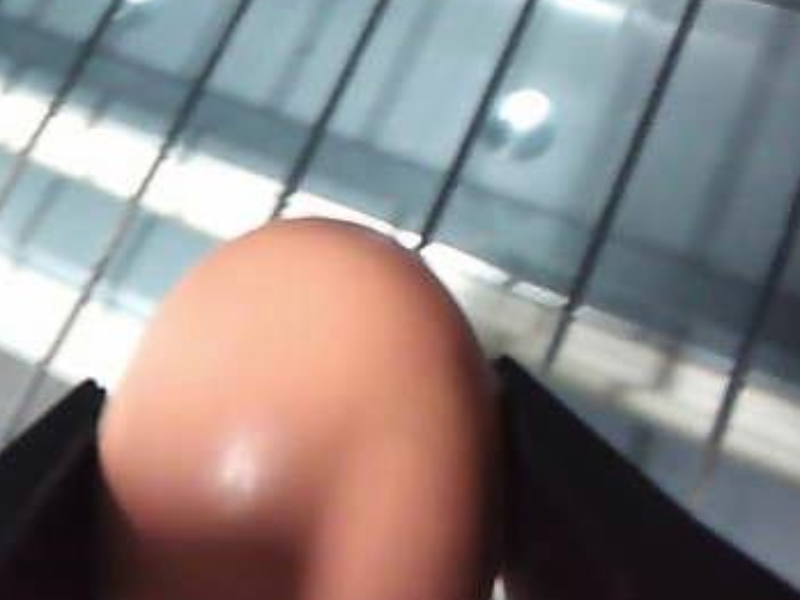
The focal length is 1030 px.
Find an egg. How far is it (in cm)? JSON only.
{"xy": [302, 419], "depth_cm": 8.8}
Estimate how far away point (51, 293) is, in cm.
22.2
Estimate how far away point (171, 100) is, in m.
0.233
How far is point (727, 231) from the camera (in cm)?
20.0
